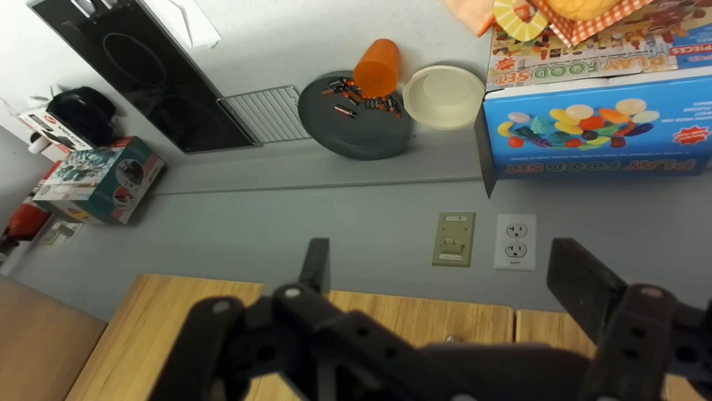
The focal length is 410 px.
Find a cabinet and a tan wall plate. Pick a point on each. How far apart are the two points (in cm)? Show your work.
Cabinet: pixel (149, 329), depth ≈ 46.8 cm
Tan wall plate: pixel (453, 239), depth ≈ 77.3 cm
Offset in the image plane ≈ 42.7 cm
Depth offset = 77.3 − 46.8 = 30.5 cm
Total distance = √(offset in the image plane² + depth offset²) = √(42.7² + 30.5²) = 52.5 cm
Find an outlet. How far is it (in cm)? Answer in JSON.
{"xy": [516, 243], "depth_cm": 71.9}
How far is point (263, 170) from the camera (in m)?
1.134
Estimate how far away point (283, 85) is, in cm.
89.9
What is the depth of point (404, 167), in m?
0.927
